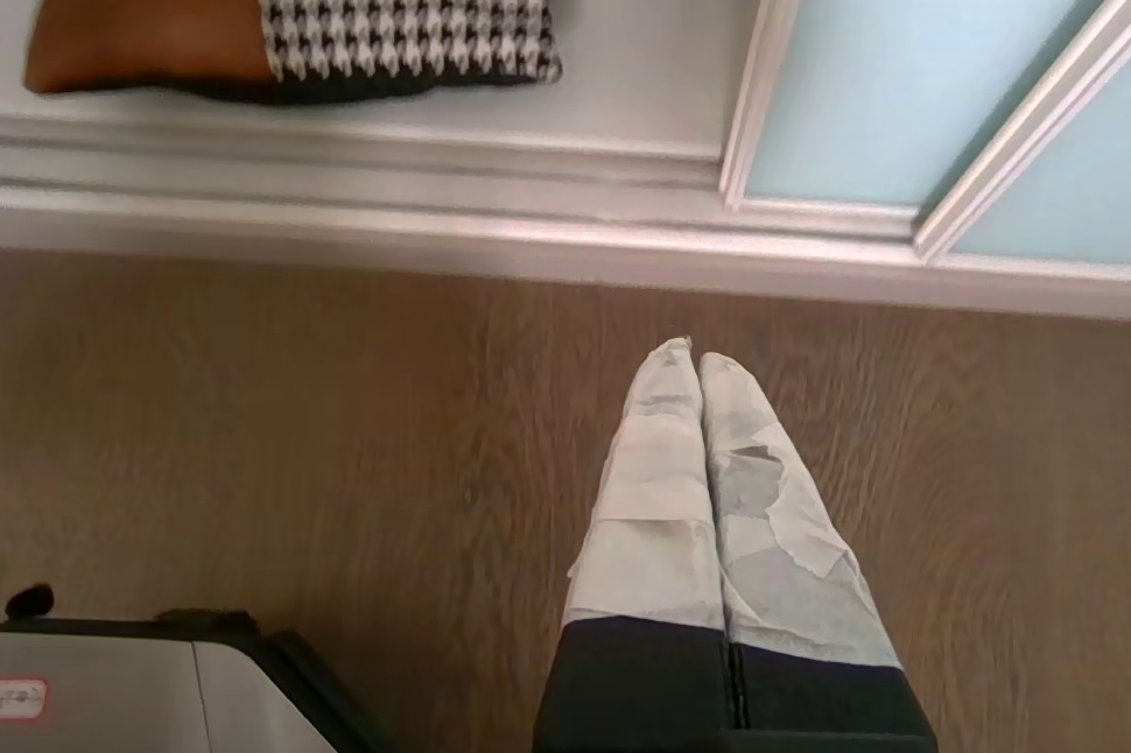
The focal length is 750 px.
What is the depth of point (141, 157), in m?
0.699
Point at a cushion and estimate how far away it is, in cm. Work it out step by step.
Pixel: (271, 47)
Edges: (29, 47), (553, 47)
Apparent span = 553 - 29 = 524 px
Real span ~ 42.4 cm
Distance from the camera = focal length * real span / apparent span = 750 * 42.4 / 524 = 60.7 cm
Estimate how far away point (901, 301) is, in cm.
75.2
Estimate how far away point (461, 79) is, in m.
0.625
